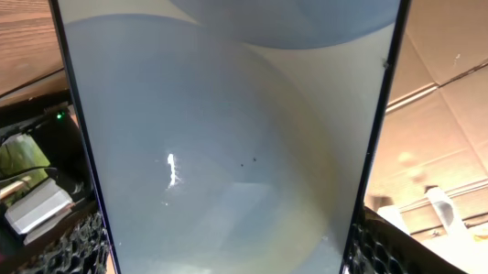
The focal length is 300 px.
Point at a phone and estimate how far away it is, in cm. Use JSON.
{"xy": [230, 44], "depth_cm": 6.6}
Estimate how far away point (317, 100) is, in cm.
7.1
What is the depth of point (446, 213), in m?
0.860
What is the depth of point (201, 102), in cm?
7.1
